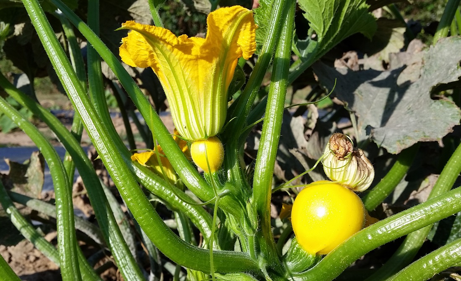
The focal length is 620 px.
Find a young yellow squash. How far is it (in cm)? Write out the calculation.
Pixel: (326, 216)
Edges: (298, 240), (355, 193)
Size in the image = sqrt((355 - 298)**2 + (240 - 193)**2) = 74 px
Physical size ~ 7.2 cm
Depth = focal length * physical size / size in the image = 620 * 7.2 / 74 = 60.3 cm
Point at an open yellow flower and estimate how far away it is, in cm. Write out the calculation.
Pixel: (194, 65)
Edges: (169, 101), (239, 7)
Size in the image = sqrt((239 - 169)**2 + (101 - 7)**2) = 117 px
Physical size ~ 10.7 cm
Depth = focal length * physical size / size in the image = 620 * 10.7 / 117 = 56.7 cm
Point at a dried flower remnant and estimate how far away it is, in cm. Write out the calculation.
Pixel: (347, 164)
Edges: (329, 140), (367, 188)
Size in the image = sqrt((367 - 329)**2 + (188 - 140)**2) = 61 px
Physical size ~ 6.2 cm
Depth = focal length * physical size / size in the image = 620 * 6.2 / 61 = 63.0 cm
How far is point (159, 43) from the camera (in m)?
0.539
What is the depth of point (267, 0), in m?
0.699
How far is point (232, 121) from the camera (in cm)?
61.0
